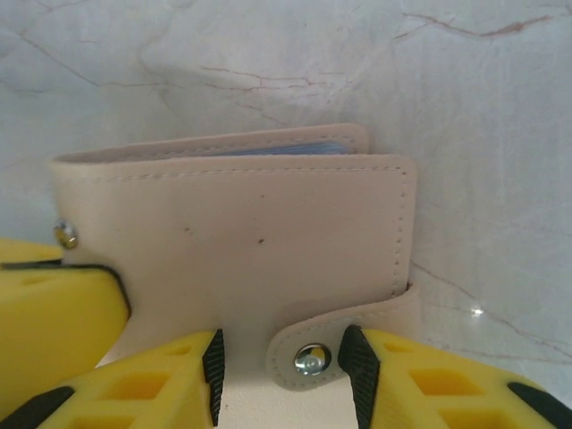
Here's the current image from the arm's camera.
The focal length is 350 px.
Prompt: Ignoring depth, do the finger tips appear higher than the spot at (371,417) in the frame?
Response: yes

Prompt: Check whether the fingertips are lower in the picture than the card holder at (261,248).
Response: yes

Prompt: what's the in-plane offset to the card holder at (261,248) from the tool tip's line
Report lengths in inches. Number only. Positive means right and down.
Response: [-0.2, -1.1]

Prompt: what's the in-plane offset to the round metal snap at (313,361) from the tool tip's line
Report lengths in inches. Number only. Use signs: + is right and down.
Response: [+0.3, +0.1]

